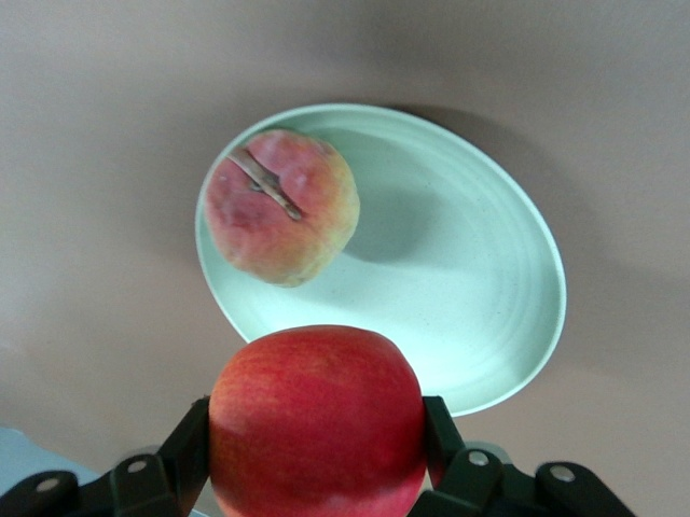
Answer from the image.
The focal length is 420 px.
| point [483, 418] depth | 318 millimetres. |
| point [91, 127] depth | 290 millimetres. |
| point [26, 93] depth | 293 millimetres. |
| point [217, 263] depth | 287 millimetres. |
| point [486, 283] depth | 242 millimetres. |
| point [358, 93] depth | 214 millimetres. |
